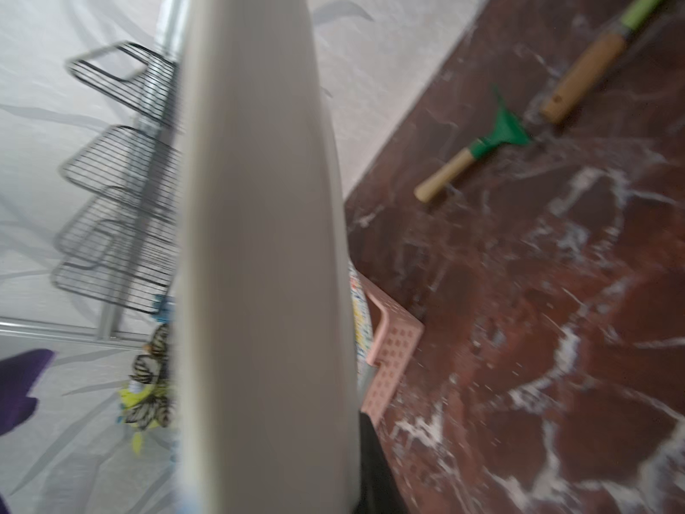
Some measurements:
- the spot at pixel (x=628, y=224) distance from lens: 254 mm
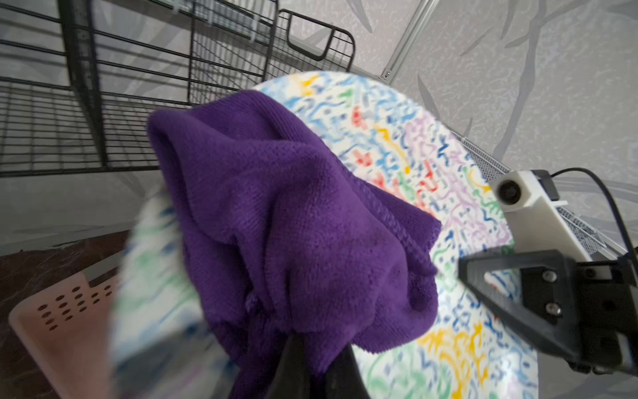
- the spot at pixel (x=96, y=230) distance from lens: 419 mm
